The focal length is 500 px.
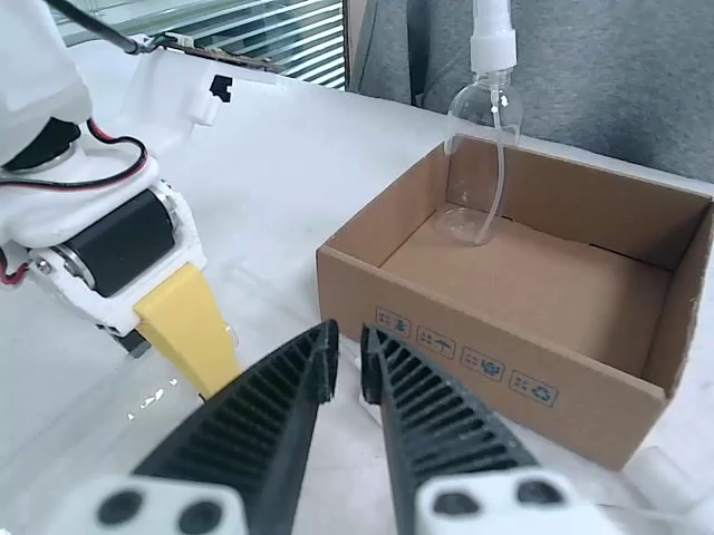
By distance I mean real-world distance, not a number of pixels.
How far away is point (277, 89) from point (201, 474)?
48.9 cm

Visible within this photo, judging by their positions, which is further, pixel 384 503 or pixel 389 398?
pixel 384 503

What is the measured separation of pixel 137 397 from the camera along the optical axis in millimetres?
232

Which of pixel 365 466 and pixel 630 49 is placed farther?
pixel 630 49

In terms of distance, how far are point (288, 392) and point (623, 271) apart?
0.855 feet

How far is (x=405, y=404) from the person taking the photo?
103mm

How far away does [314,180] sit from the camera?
38.4 centimetres

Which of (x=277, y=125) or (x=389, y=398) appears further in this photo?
(x=277, y=125)

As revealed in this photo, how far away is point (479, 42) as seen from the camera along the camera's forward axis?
0.249 metres

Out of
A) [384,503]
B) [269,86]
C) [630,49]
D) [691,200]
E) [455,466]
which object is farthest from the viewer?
[269,86]

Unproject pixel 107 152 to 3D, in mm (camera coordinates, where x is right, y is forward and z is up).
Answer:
(-83, 162, 37)

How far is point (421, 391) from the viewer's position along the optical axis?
106 millimetres

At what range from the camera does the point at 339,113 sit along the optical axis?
0.475 meters

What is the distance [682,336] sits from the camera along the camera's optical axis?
0.205 meters

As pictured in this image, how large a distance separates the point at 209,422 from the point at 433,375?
0.047 metres

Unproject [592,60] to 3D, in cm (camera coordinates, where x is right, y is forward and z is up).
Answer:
(17.0, 38.3, 15.7)

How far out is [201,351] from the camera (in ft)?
0.602

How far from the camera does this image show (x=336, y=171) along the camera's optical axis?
39.5cm

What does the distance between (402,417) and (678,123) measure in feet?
1.237

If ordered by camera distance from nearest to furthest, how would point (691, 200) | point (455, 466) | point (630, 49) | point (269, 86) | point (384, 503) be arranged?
point (455, 466) → point (384, 503) → point (691, 200) → point (630, 49) → point (269, 86)

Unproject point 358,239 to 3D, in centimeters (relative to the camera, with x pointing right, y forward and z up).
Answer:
(-0.5, 26.7, 1.5)

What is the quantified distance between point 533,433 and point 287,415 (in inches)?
6.27

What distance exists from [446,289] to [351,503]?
0.443 feet
